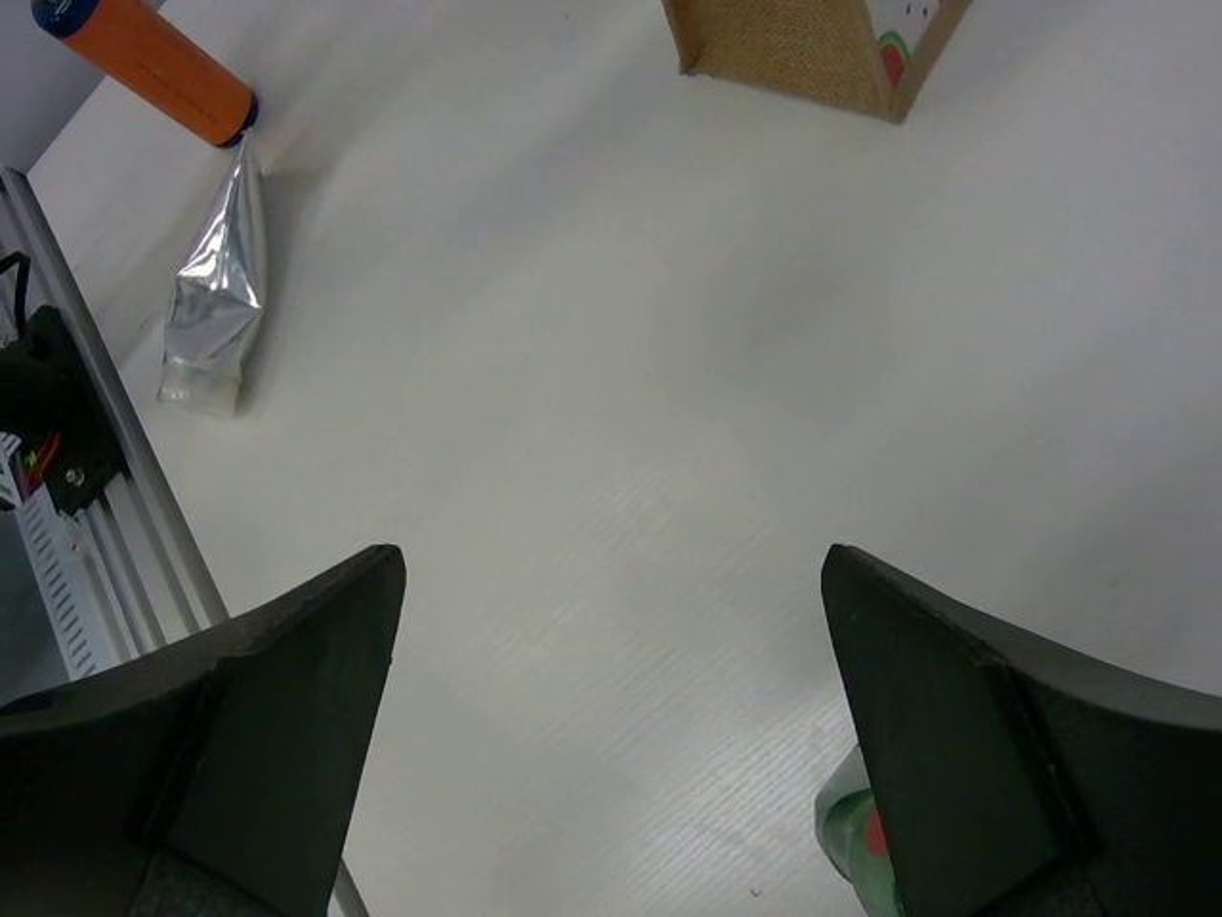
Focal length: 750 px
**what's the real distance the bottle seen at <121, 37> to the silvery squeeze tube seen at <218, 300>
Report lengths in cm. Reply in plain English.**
19.1 centimeters

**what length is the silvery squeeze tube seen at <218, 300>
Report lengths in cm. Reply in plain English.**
Maybe 17.8 centimeters.

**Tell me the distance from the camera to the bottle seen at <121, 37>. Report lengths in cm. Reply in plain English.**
It's 50.3 centimeters away.

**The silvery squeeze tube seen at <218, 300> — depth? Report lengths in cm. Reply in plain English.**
That's 50.6 centimeters.

